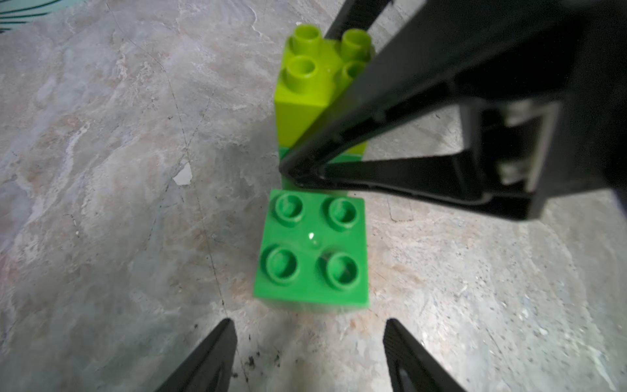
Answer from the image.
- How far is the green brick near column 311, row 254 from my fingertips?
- Approximately 5.1 centimetres.
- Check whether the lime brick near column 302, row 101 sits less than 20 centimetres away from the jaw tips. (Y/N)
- Y.
